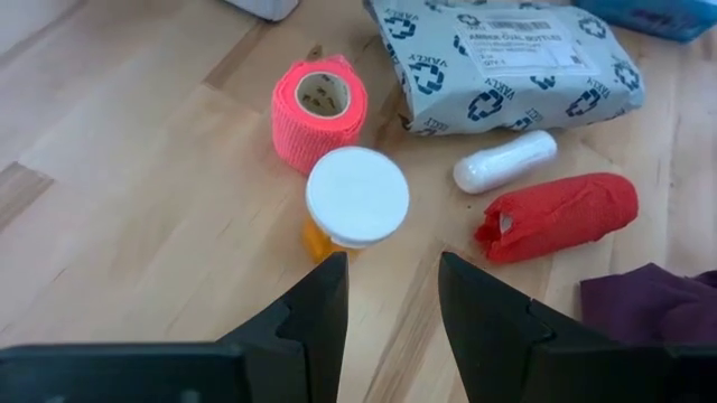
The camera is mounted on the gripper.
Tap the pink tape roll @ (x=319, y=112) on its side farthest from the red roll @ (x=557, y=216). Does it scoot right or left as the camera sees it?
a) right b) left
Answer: a
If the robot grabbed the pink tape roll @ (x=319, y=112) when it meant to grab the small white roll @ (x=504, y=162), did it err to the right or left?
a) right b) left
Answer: b
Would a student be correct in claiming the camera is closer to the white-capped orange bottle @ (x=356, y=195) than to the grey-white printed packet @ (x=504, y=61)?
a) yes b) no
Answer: a
